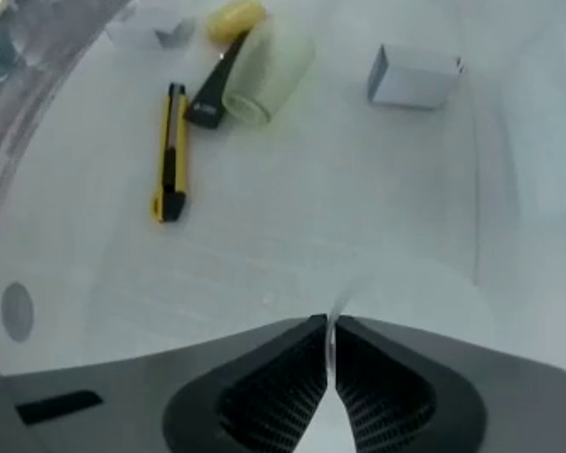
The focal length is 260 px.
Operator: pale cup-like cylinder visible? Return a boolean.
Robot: true
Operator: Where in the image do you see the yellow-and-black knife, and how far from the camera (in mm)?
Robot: x=169, y=152, 262 millimeters
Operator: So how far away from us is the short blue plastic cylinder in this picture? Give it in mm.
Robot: I can't spot any short blue plastic cylinder.
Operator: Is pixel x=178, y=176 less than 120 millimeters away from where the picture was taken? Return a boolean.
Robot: false
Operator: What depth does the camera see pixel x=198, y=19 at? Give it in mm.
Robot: 320 millimeters
